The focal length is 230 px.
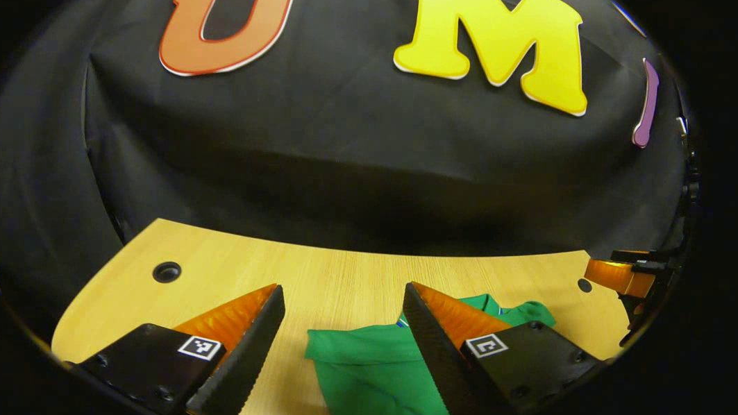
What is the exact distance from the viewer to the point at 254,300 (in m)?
0.107

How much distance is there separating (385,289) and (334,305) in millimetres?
79

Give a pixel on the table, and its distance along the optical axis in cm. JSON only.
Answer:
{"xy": [330, 277], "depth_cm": 30.8}

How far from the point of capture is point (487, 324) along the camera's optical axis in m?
0.084

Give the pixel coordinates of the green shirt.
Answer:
[371, 382]

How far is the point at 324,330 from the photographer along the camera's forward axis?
0.745 feet

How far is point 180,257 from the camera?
0.272 metres

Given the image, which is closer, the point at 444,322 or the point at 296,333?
the point at 444,322

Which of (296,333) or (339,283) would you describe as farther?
(339,283)

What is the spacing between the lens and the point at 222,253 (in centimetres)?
30.9

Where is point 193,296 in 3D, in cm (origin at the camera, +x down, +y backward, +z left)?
(14.7, -21.9, 24.7)

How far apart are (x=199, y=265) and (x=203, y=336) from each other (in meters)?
0.297

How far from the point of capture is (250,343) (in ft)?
0.225

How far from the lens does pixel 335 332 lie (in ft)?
0.746

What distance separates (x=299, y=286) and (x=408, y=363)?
19.0cm

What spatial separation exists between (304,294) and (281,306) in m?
0.165

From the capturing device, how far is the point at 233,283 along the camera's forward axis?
263 millimetres

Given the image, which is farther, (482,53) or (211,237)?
(211,237)

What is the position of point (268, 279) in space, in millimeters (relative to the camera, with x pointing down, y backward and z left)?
(120, -285, 145)
